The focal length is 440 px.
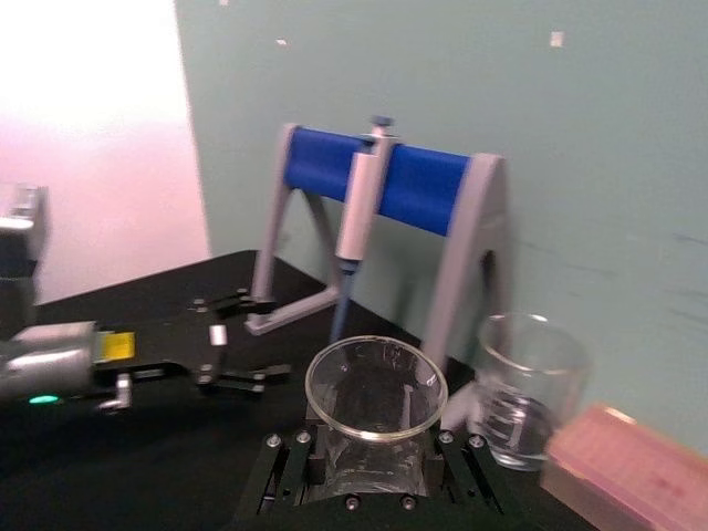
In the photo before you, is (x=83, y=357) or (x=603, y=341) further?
(x=603, y=341)

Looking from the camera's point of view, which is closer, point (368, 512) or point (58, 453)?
point (368, 512)

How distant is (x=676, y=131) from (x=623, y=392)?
230 mm

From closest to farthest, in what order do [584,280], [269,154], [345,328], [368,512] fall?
[368,512], [584,280], [345,328], [269,154]

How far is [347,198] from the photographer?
16.50 inches

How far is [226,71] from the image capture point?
0.805 m

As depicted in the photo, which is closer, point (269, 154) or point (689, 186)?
point (689, 186)

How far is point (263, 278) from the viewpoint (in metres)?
0.574

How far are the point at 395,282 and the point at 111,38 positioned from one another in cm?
74.1

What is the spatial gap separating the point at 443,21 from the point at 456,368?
386 millimetres

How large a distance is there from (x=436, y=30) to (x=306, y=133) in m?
0.176

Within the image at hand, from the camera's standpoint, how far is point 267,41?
26.62 inches

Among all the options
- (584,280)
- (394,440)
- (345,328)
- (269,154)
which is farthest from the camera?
(269,154)

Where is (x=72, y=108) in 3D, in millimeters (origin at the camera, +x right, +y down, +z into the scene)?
(-541, -304, 837)

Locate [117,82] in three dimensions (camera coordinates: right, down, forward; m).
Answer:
(-0.470, -0.369, 0.869)

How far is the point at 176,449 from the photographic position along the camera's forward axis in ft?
1.352

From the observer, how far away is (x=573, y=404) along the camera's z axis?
15.01 inches

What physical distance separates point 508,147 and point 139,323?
37.1 centimetres

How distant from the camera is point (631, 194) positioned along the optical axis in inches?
13.79

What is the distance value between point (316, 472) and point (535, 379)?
0.865ft

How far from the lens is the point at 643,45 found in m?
0.318

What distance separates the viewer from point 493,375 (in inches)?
14.75

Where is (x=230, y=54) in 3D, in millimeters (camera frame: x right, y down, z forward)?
(-216, -378, 774)
